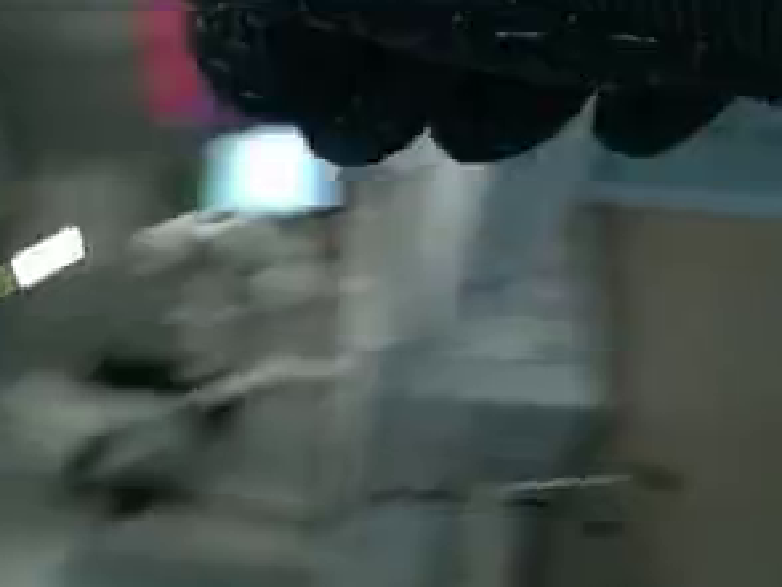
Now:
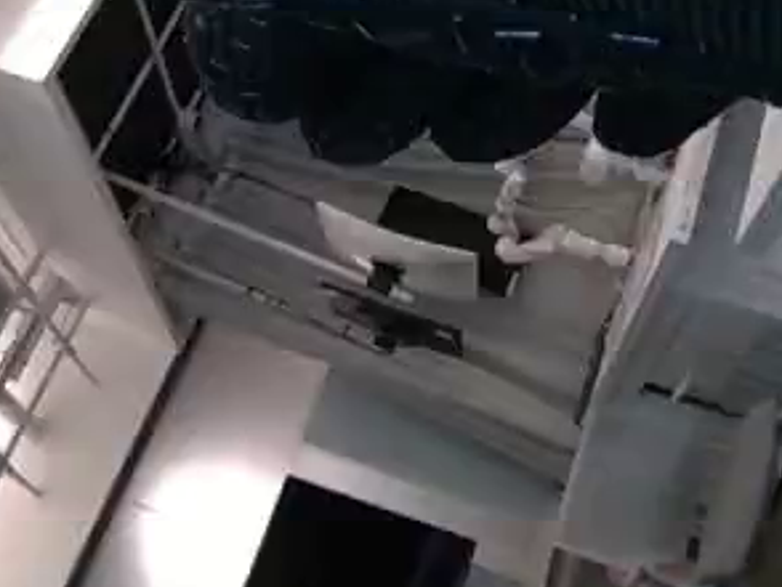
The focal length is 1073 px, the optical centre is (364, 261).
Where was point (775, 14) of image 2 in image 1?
on the gripper
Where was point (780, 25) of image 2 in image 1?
on the gripper
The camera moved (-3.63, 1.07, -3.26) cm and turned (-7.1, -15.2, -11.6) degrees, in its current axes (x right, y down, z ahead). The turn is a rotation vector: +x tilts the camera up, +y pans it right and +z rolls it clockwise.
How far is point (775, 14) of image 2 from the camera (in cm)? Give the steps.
In image 1: it moves with the camera, so can't triangulate
Estimated depth ≈ 7.0 cm
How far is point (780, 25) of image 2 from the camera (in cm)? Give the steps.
In image 1: it moves with the camera, so can't triangulate
Estimated depth ≈ 7.1 cm
